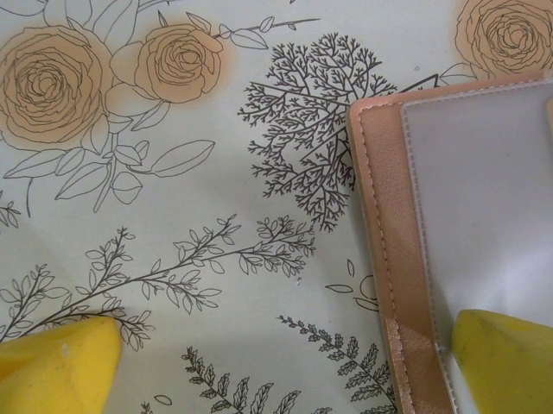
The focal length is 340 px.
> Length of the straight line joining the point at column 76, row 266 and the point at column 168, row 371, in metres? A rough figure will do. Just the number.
0.04
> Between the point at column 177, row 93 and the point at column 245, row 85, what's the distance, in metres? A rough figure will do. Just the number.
0.02
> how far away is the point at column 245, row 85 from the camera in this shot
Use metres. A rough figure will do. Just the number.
0.10
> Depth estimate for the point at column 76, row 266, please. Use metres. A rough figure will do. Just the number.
0.10
